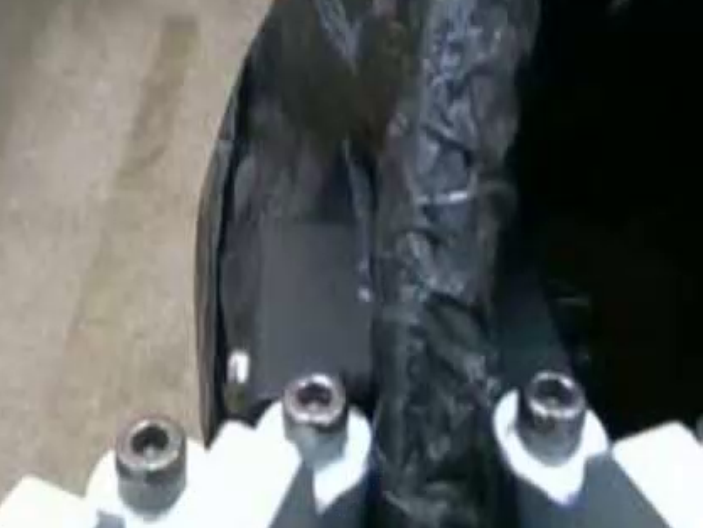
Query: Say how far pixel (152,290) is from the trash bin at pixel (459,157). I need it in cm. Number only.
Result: 64.3
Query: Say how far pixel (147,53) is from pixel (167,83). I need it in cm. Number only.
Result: 6.1
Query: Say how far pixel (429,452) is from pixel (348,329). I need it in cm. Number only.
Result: 1.7
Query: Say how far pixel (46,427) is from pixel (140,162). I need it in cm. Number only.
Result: 27.2
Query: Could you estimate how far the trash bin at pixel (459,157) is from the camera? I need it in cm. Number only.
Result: 9.5
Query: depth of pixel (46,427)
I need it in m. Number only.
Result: 0.607
